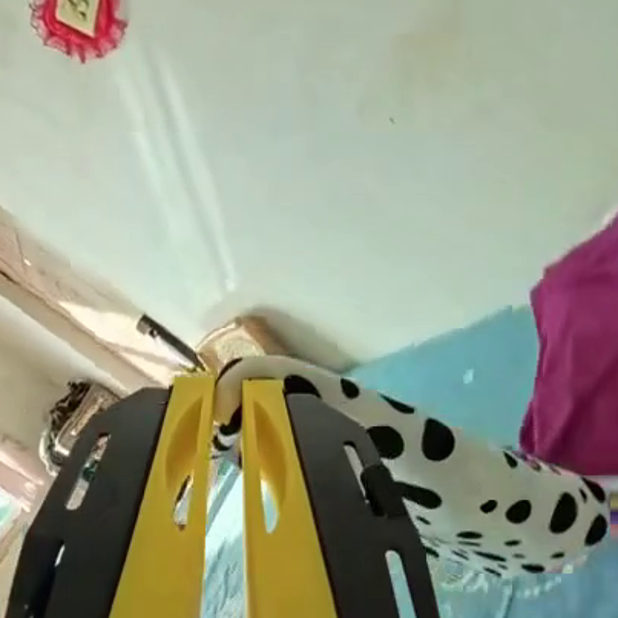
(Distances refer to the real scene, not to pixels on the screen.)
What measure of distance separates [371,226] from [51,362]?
8.795 feet

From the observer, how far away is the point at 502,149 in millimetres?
648

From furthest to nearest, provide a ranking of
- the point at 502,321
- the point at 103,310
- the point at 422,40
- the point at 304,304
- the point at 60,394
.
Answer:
the point at 60,394 > the point at 103,310 > the point at 304,304 > the point at 502,321 > the point at 422,40

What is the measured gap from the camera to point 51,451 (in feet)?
7.604

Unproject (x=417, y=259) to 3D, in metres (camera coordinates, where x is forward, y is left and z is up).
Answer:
(0.876, -0.221, 0.102)

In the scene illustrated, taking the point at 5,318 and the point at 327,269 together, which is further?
the point at 5,318

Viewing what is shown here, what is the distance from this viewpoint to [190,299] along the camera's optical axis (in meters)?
1.321

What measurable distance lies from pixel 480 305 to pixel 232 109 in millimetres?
620

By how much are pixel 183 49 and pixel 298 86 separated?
221 millimetres

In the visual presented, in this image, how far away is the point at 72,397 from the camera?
2.495 metres

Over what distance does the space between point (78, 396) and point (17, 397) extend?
789 millimetres

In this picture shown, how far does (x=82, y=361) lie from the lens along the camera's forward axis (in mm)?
2331

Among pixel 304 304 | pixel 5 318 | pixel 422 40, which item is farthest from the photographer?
pixel 5 318

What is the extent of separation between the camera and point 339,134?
742mm

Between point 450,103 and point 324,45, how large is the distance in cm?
20.8

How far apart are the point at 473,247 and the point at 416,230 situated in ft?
0.363

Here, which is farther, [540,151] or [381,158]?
[381,158]

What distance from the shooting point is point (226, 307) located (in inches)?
49.92

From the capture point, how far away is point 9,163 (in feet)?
3.675

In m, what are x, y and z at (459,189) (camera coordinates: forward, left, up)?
(0.730, -0.261, 0.209)

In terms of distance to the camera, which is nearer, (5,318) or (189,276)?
(189,276)

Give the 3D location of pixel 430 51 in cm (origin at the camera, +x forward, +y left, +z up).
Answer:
(58.4, -19.0, 37.9)

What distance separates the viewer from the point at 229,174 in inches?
35.03
